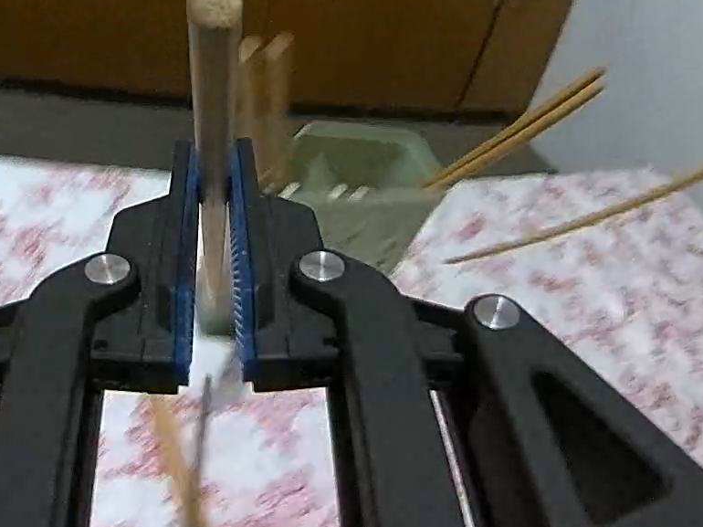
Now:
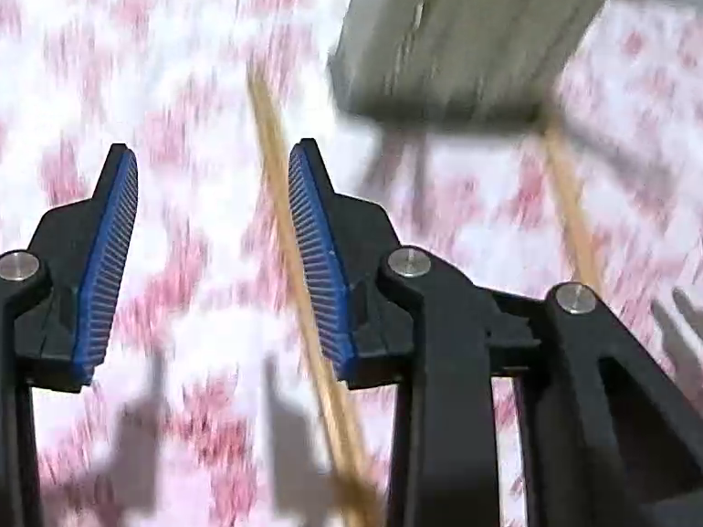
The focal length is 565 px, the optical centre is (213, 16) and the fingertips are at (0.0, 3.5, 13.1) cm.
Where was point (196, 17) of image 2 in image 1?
[82, 246]
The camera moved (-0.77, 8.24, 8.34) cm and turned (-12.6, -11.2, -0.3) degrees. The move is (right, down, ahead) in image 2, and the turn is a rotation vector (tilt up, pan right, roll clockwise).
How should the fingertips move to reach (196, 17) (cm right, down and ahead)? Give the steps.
Match in image 1: (82, 246)
Lens distortion: too large to triangulate
Estimated depth ≈ 34.4 cm
Right of the camera = (x − centre x) × depth / focal length = (196 − 213) × 34.4 / 565 = -1.0 cm
Down from the camera = (y − centre y) × depth / focal length = (17 − 16) × 34.4 / 565 = 0.1 cm
From the fingertips = (right, down, depth) − fingertips = (-1.0, 0.1, 34.4) − (0.0, 3.5, 13.1) = (-1.0, -3.4, 21.3) cm
If I closed now, would that point be between the fingertips? no
